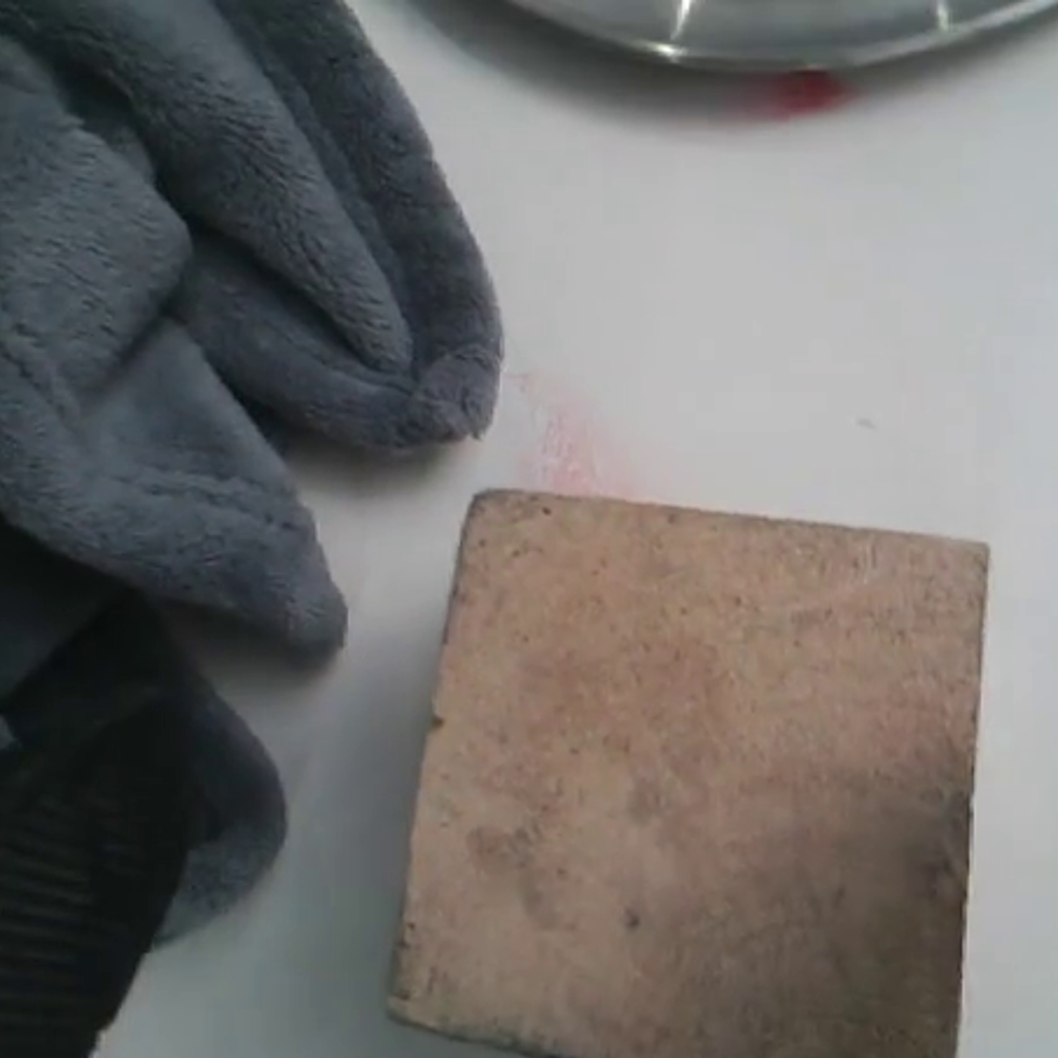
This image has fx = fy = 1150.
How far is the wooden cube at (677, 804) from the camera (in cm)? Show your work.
True size ≈ 7.4 cm
Opposite edges: (420, 774), (968, 839)
Size in the image = √((968 − 420)² + (839 − 774)²) = 552 px
Distance = focal length × true size / size in the image = 1150 × 7.4 / 552 = 15.4 cm
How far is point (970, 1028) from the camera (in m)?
0.219
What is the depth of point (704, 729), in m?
0.156
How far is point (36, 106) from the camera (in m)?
0.190
